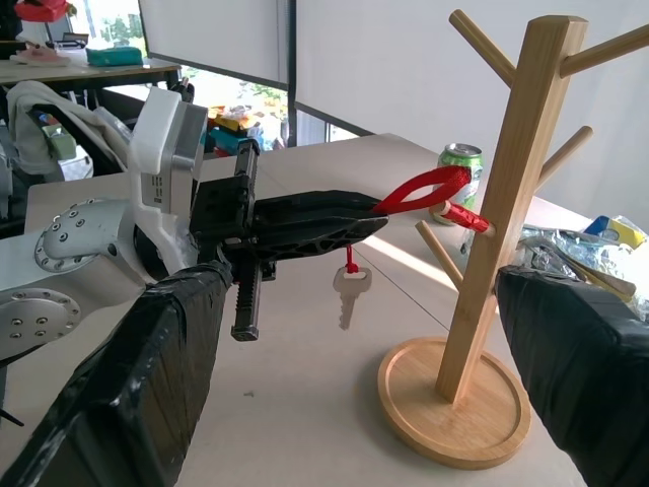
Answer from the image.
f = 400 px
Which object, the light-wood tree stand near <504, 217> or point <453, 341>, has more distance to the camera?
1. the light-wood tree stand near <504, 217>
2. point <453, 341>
2.
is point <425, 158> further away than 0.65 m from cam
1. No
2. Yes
2.
